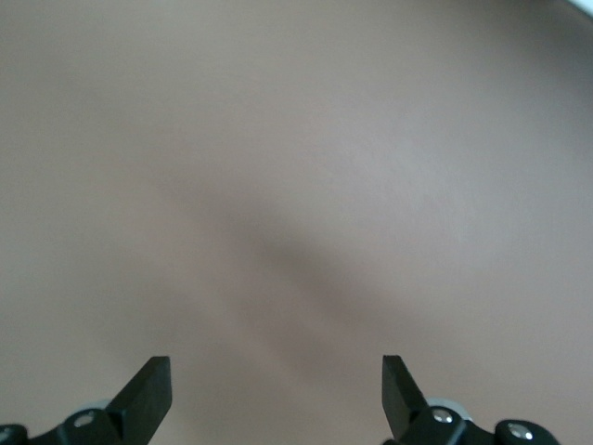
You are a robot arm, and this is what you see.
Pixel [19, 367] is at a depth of 45.6 centimeters.
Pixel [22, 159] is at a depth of 45.8 centimeters.
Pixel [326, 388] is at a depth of 38.7 centimeters.
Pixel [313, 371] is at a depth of 39.0 centimeters.
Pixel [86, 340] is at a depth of 44.0 centimeters.
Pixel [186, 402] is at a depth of 41.3 centimeters.
